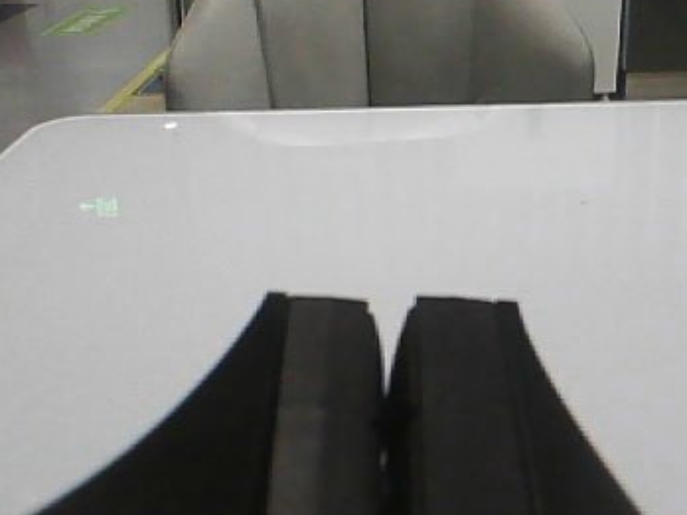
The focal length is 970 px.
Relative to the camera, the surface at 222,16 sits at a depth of 42.0 inches.
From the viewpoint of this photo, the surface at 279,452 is 3.5 inches away.
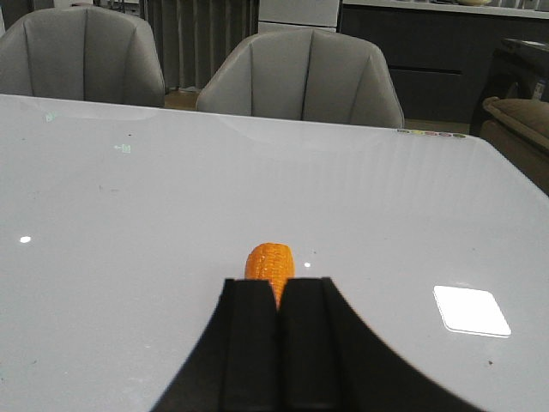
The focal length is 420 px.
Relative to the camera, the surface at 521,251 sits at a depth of 19.2 inches.
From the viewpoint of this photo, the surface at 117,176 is 23.5 inches away.
